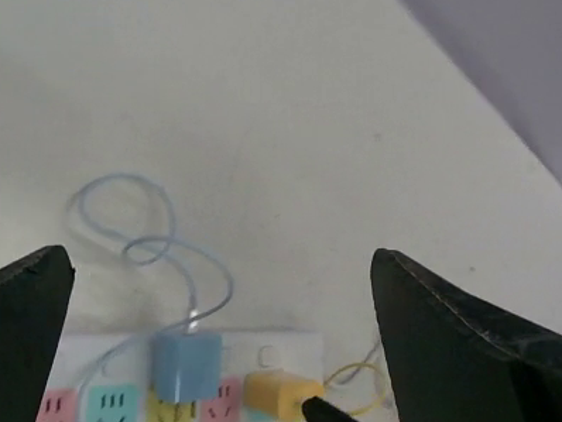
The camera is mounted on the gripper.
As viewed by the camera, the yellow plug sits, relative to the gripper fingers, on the right.
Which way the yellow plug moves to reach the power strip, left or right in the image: left.
